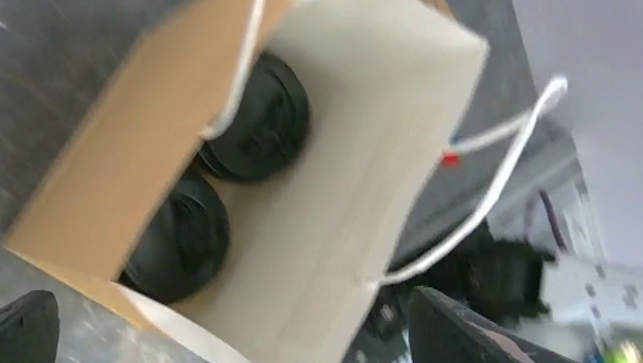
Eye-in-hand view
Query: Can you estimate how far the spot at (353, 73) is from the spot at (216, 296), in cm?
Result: approx. 16.9 cm
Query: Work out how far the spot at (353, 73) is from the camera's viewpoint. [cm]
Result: approx. 40.6 cm
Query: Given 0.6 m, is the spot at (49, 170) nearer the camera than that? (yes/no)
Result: yes
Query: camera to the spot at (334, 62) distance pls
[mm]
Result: approx. 404 mm
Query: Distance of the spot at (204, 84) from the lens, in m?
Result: approx. 0.269 m
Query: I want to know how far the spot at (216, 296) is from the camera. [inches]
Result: approx. 15.0 in
